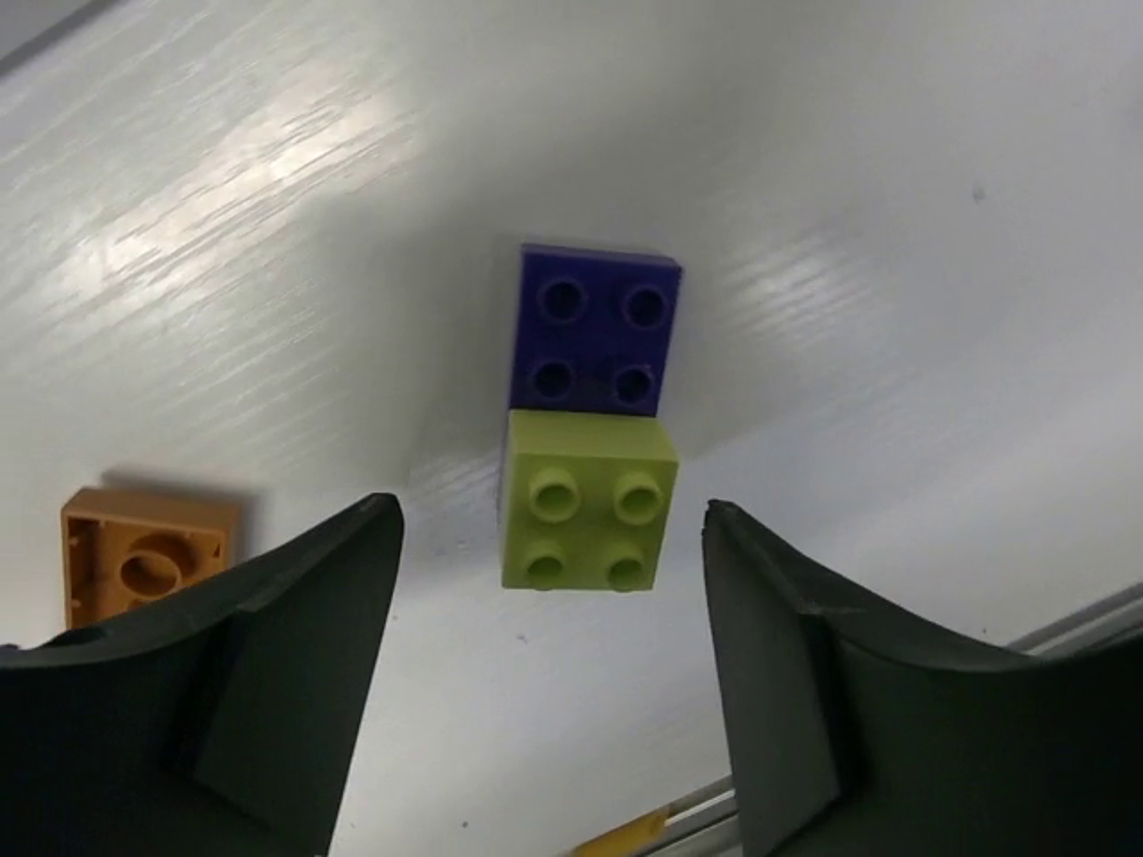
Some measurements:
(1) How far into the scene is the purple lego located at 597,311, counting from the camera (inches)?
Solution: 5 inches.
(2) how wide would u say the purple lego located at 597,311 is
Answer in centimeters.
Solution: It measures about 3 centimeters.
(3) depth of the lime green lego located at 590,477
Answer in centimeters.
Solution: Its depth is about 13 centimeters.
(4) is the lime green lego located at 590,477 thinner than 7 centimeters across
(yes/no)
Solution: Yes.
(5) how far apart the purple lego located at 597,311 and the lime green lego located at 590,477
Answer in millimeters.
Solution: It's about 32 millimeters.
